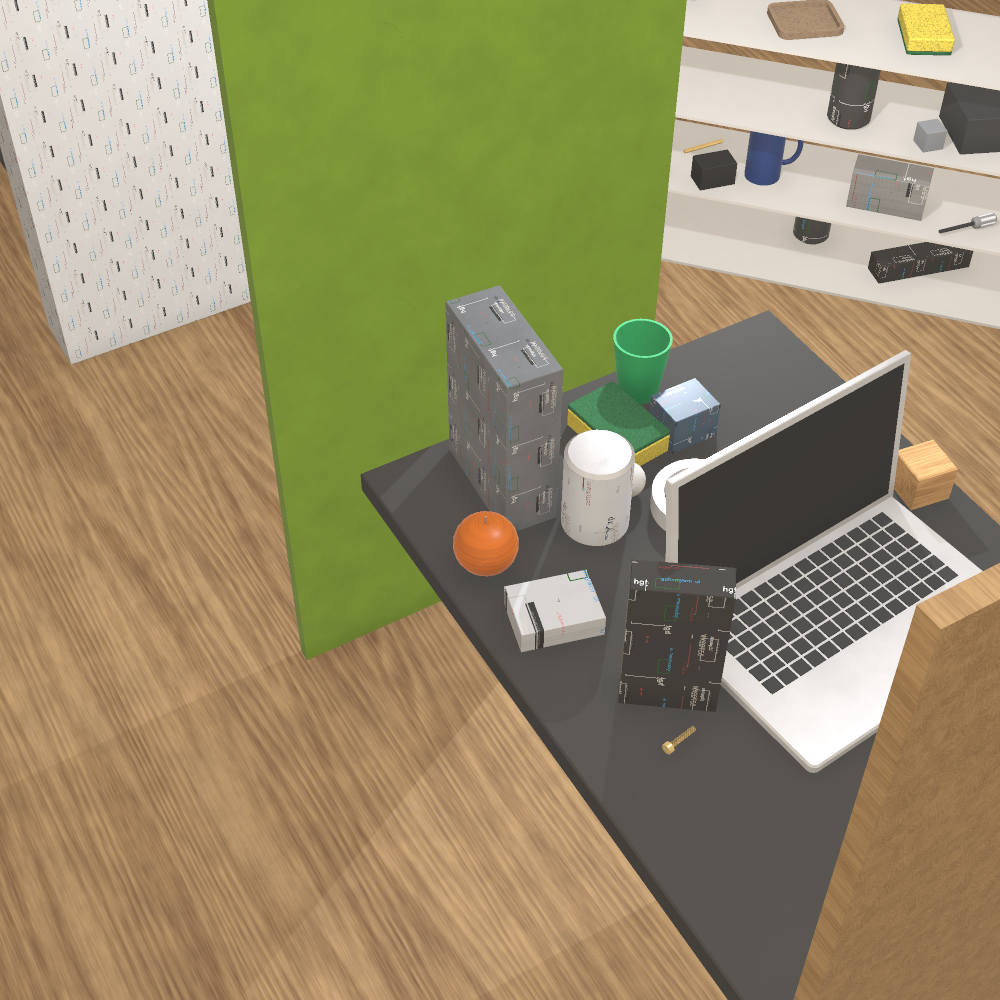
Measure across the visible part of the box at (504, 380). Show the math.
Real size ≈ 24.5 cm
Edges: (502, 289), (509, 520)
Size in the image = √((509 - 502)² + (520 - 289)²) = 231 px
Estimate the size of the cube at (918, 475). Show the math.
Real size ≈ 6.5 cm
Edges: (895, 483), (953, 464)
Size in the image = √((953 - 895)² + (483 - 464)²) = 61 px
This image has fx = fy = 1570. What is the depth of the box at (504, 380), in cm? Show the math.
Depth = focal length × real size / size in the image = 1570 × 24.5 / 231 = 166.5 cm
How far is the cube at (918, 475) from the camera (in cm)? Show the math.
Depth = focal length × real size / size in the image = 1570 × 6.5 / 61 = 167.3 cm
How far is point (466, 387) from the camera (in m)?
1.659
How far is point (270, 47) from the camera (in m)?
1.632
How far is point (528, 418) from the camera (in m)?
1.588
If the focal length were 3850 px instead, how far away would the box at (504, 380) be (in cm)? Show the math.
Depth = focal length × real size / size in the image = 3850 × 24.5 / 231 = 408.3 cm
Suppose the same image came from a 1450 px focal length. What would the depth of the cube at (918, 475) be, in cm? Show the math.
Depth = focal length × real size / size in the image = 1450 × 6.5 / 61 = 154.5 cm
